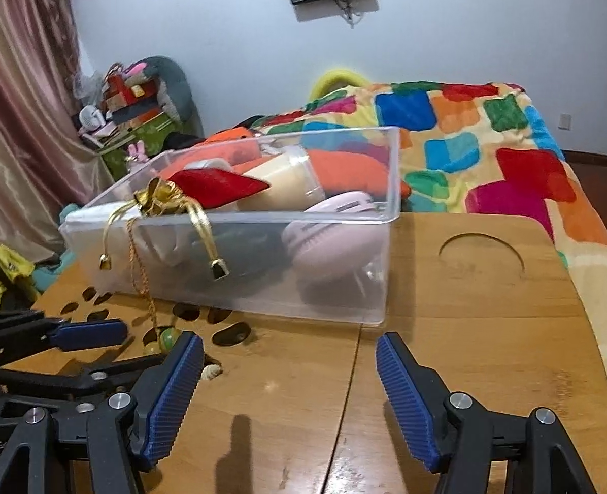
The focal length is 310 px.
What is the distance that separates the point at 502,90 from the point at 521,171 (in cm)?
27.7

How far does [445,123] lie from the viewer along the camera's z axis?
2.023ft

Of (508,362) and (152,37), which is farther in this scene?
(152,37)

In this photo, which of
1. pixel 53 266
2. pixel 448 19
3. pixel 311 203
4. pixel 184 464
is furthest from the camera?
pixel 53 266

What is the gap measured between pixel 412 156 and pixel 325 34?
3.706 ft

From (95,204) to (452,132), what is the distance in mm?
666

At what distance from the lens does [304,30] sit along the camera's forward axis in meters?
1.330

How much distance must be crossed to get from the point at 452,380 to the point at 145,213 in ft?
0.666

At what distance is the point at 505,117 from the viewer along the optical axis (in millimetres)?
524

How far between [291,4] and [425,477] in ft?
5.735

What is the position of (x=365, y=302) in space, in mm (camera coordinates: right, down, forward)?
(33, 29, 163)

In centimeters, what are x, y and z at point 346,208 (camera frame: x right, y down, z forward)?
(2.3, -2.1, 16.5)

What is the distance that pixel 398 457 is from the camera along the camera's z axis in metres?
0.109

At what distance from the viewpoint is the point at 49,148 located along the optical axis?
133.0cm

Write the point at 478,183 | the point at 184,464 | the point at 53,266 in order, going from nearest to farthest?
1. the point at 184,464
2. the point at 478,183
3. the point at 53,266

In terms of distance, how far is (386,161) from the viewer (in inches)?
10.35

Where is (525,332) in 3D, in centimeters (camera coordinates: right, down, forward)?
(13.1, 4.8, 14.6)

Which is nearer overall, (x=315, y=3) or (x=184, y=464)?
(x=184, y=464)

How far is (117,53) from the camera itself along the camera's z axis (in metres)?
1.522

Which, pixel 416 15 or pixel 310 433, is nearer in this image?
pixel 310 433

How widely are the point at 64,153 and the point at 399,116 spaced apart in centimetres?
182.0

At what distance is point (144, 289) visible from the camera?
0.736ft

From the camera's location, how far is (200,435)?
0.129 m
